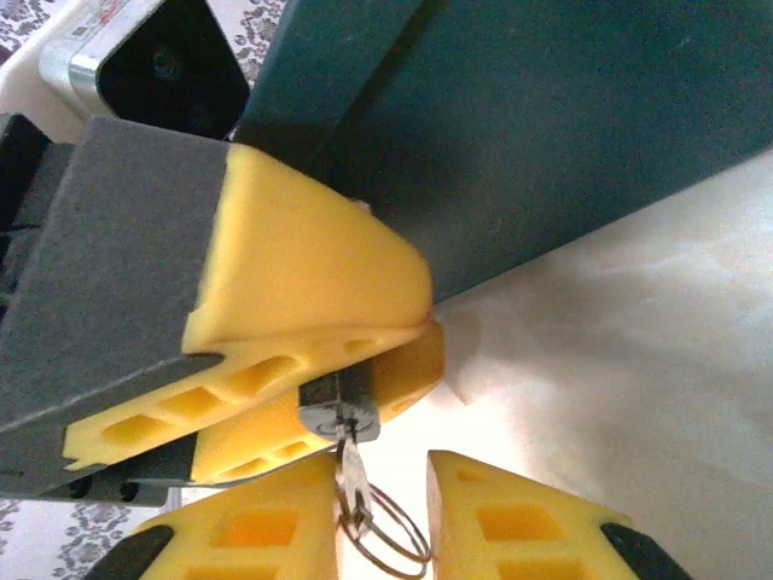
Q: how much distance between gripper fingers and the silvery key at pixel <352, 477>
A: 1.0 cm
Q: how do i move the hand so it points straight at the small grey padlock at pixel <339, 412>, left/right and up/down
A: left by 1.0 cm, then up by 1.1 cm
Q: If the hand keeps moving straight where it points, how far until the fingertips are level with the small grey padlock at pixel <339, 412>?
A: 0.5 cm
